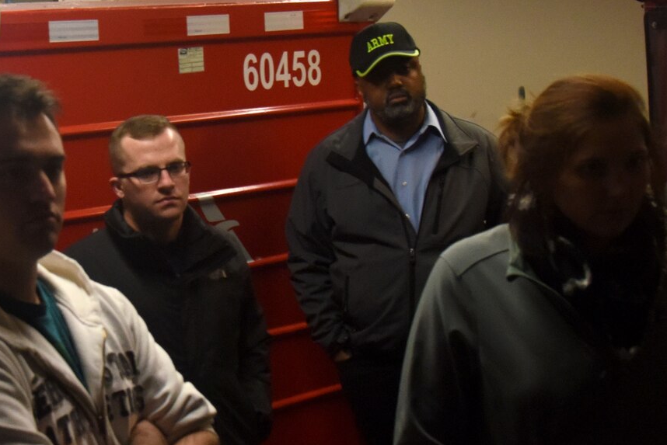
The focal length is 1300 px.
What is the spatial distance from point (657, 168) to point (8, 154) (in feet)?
3.56

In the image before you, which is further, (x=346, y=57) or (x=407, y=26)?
(x=407, y=26)

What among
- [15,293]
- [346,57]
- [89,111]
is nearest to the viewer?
[15,293]

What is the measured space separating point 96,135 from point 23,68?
1.02 ft

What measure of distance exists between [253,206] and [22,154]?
233cm

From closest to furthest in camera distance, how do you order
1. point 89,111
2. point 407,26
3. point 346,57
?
point 89,111 → point 346,57 → point 407,26

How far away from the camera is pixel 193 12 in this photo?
14.0 ft

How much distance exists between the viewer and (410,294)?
13.1 ft

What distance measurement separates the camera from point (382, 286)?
4.00m

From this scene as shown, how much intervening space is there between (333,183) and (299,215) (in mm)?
158

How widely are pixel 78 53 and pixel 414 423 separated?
6.97ft

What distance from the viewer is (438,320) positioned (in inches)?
87.5

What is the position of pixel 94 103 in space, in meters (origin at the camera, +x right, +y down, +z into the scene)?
(-0.72, -0.36, 4.00)

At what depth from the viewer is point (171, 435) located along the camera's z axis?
2194mm

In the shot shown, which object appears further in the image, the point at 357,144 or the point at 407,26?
the point at 407,26

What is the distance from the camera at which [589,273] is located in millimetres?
2139

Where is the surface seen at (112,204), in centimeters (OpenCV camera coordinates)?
(-66, -5, 393)

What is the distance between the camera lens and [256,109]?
4473mm

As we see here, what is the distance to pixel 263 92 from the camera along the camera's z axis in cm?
452

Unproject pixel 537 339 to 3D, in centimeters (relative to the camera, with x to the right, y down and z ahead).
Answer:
(34, 19, 213)

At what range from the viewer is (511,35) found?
26.4 feet

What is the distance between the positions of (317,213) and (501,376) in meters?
2.05

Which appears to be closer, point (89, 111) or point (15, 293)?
point (15, 293)
